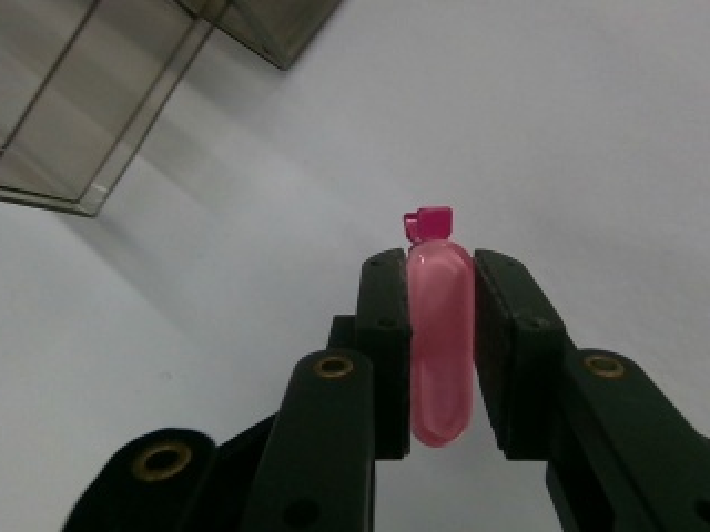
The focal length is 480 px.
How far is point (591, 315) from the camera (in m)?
0.146
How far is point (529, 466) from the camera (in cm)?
14.3
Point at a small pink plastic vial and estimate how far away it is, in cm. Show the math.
Location: (440, 338)
Edges: (438, 206), (446, 441)
Span in pixels = √((446 − 438)² + (441 − 206)²) = 235 px
Physical span ≈ 4.8 cm
Depth = focal length × physical span / span in pixels = 480 × 4.8 / 235 = 9.8 cm
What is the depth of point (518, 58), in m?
0.160
